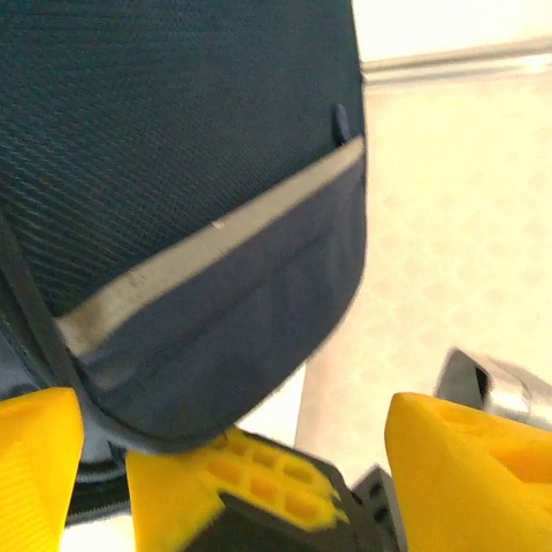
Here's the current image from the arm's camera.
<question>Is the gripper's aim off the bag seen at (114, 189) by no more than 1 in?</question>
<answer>No.</answer>
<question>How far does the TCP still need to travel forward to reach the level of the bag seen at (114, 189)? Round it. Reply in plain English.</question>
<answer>Projected onto the approach axis, the distance from the fingertips to the bag seen at (114, 189) comes to 2 in.</answer>
